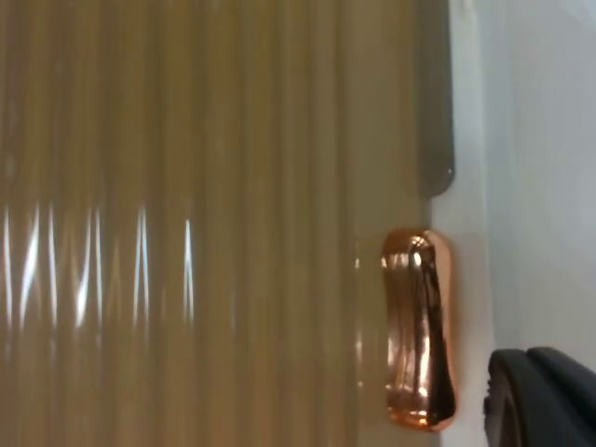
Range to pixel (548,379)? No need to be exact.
10cm
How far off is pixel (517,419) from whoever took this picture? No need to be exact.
9cm
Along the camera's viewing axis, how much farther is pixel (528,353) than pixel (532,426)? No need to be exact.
3cm
